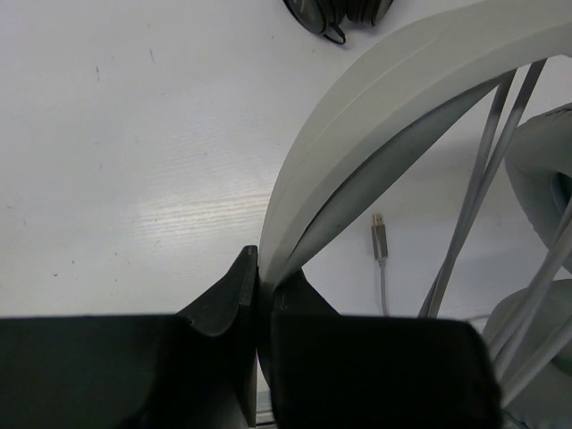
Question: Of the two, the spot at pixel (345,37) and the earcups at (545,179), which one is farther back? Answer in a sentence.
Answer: The spot at pixel (345,37) is further.

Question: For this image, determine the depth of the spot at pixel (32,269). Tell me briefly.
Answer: Looks like 39.2cm.

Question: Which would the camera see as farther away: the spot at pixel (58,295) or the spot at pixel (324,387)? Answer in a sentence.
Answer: The more distant is the spot at pixel (58,295).

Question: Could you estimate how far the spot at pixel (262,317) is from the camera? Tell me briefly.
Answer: Estimated at 10.4cm.

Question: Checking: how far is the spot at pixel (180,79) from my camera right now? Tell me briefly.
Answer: Looks like 37.7cm.

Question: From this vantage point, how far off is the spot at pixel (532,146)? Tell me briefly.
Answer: Around 16.2cm.

